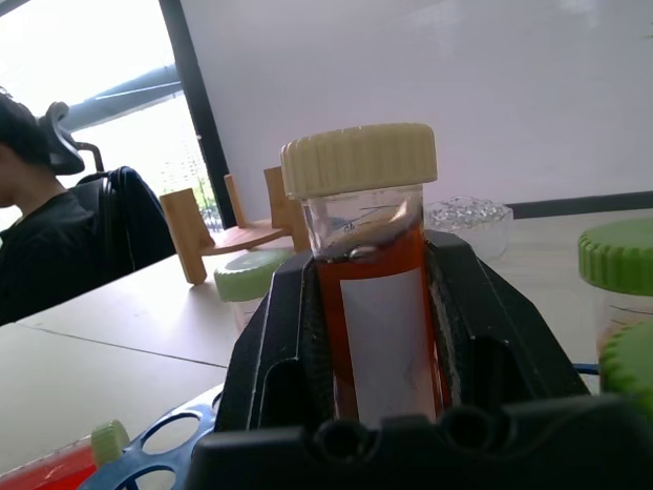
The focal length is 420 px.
Judging by depth only, is the spot at pixel 350,167 nearer to the viewer than the spot at pixel 219,159? Answer: Yes
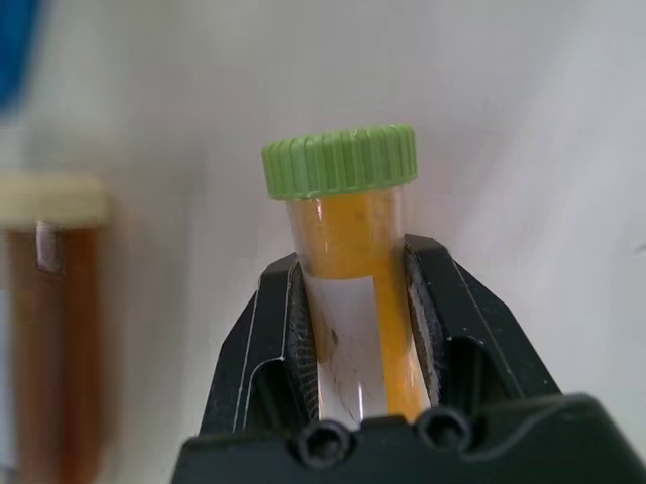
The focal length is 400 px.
Judging by depth only, is the spot at pixel 513,217 nearer to the viewer than the yellow tube seen at 353,262? Answer: No
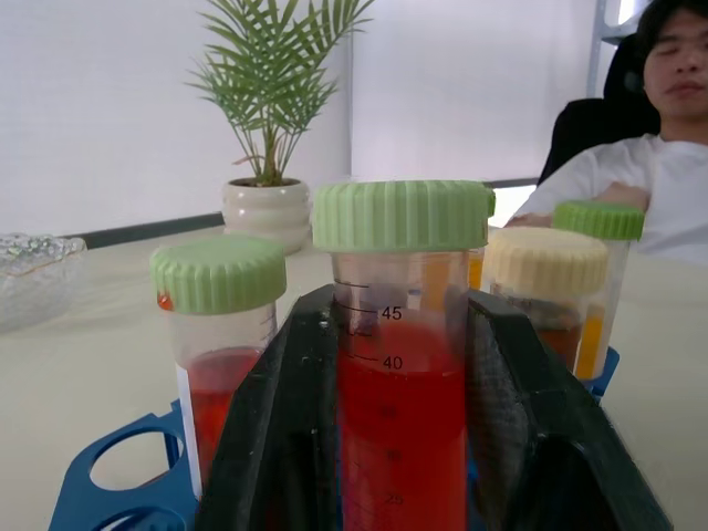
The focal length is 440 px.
Judging by depth only, is the spot at pixel 31,335 nearer to the viewer than the red tube seen at 401,365? Answer: No
